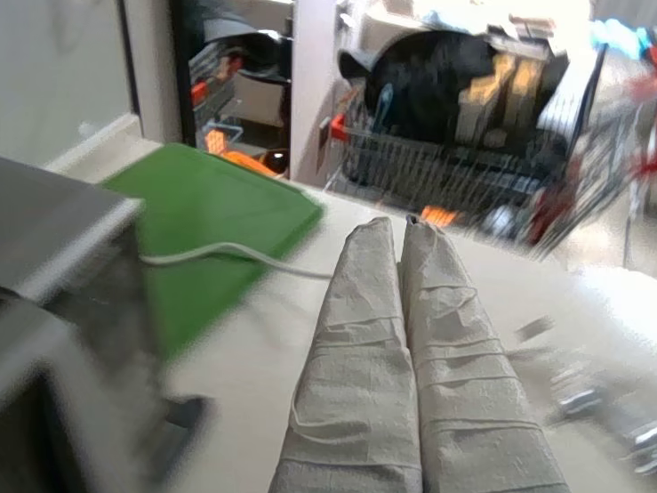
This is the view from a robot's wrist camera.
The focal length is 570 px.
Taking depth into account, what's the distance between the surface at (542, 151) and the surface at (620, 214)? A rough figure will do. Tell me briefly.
Somewhere around 142 centimeters.
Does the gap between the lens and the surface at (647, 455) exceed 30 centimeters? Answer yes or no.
yes
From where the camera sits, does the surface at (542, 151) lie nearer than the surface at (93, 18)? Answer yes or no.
no
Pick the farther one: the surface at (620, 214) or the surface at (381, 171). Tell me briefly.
I'd go with the surface at (620, 214).
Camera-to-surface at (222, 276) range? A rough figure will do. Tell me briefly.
It's roughly 71 centimeters from the lens.
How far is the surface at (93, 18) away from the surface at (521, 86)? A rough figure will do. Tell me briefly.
Just about 85 centimeters.
